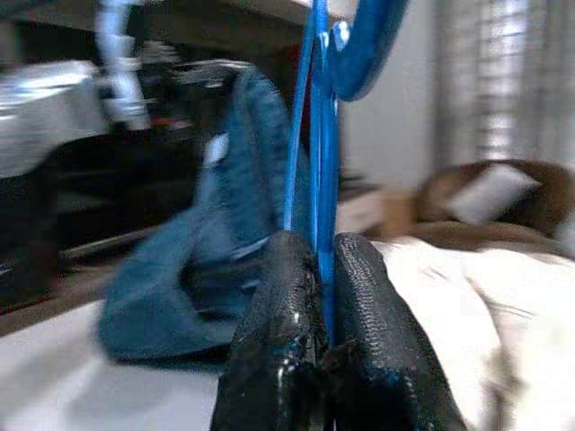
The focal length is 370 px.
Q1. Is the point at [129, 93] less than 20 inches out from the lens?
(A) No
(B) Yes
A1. B

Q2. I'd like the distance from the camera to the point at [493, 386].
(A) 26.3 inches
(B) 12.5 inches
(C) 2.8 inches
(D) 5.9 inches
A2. B

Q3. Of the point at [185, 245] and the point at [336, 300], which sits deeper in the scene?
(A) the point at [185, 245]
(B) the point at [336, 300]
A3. A

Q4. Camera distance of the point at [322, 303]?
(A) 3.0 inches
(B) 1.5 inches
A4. A

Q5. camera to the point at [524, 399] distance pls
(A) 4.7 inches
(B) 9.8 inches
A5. B

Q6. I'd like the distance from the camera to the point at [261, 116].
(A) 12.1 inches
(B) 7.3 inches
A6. A

